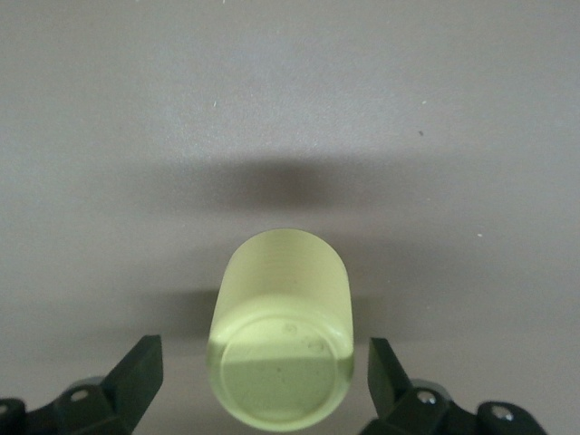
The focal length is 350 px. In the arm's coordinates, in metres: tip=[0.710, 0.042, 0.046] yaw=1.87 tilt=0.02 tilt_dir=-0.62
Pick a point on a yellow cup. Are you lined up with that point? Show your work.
Yellow cup: pixel (281, 343)
Where the gripper would land: (269, 346)
Gap right in the picture ≈ 0.008 m
Gap up in the picture ≈ 0.020 m
Picture right, in the arm's axes = (cos(yaw), sin(yaw)) = (cos(1.87), sin(1.87)) = (-0.295, 0.956)
Picture up, in the arm's axes = (-sin(yaw), cos(yaw)) = (-0.956, -0.295)
Move = gap right × picture right + gap up × picture up = 0.008 × (-0.295, 0.956) + 0.020 × (-0.956, -0.295) = (-0.021, 0.002) m
Goal = tip + move = (0.710, 0.042) + (-0.021, 0.002) = (0.689, 0.044) m
Distance to move = √((-0.021)² + 0.002²) = 0.021 m
Lined up (within 0.02 m)? 0.021 ≥ 0.02, so no
